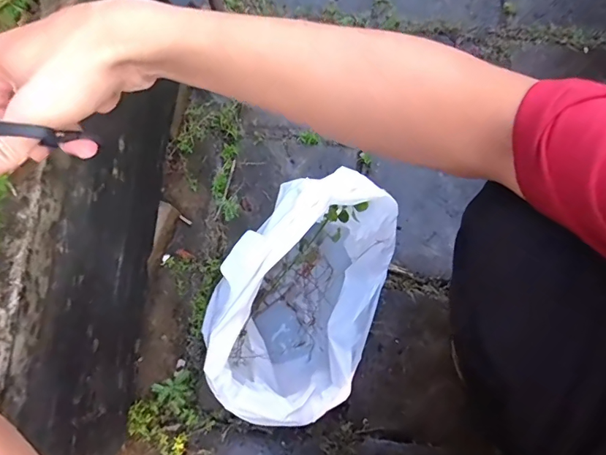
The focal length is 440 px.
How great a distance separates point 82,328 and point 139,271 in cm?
14.5

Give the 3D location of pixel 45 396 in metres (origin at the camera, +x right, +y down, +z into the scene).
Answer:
(-0.219, 0.144, 0.381)

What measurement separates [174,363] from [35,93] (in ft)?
1.542

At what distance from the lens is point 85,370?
44.3 centimetres

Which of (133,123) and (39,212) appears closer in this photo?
(39,212)

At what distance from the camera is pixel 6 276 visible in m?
0.330

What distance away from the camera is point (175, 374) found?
2.052 ft

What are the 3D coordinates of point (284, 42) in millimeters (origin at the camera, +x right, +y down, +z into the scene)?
(-10, -102, 245)

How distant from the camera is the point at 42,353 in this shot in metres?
0.368

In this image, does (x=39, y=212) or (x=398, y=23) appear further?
(x=398, y=23)

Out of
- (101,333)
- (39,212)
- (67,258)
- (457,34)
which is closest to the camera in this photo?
(39,212)

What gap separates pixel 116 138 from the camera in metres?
0.483

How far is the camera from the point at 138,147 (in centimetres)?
53.0

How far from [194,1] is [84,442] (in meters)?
0.488

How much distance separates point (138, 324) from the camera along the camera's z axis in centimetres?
57.5

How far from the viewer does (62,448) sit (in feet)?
1.355

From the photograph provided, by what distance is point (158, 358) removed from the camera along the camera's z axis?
0.631 meters

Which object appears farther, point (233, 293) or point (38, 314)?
point (233, 293)

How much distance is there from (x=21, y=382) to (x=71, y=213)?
0.469 feet

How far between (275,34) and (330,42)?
1.21 inches

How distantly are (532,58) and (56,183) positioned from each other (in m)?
0.725

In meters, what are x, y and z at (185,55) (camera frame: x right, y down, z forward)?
(-0.066, -0.096, 0.248)

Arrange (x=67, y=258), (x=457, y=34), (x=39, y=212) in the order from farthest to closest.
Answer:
(x=457, y=34) > (x=67, y=258) > (x=39, y=212)
